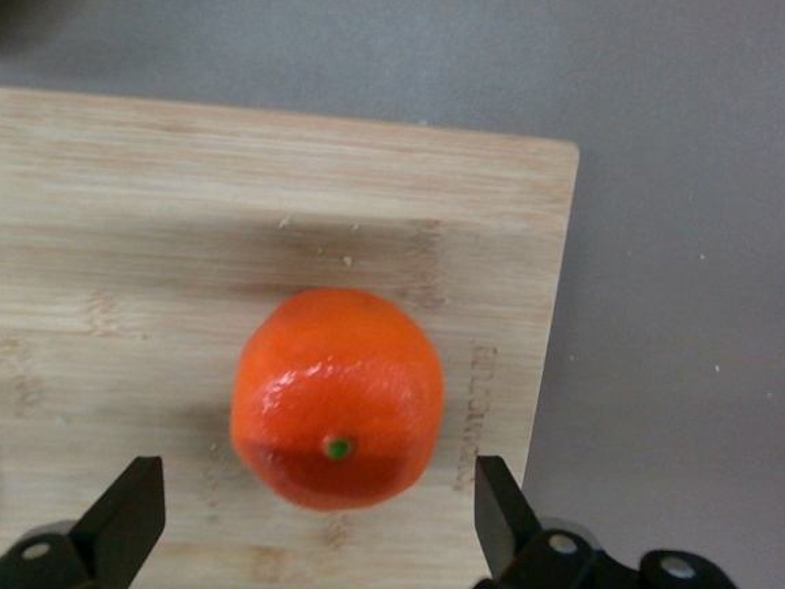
**If the hand sits mid-frame, which side of it, right or left, has less room to spare because of the wooden cutting board at (134, 231)?
A: right B: left**
B

**Could the gripper sweep through the whole right half of the photo and hit the part of the wooden cutting board at (134, 231)?
A: no B: yes**
A

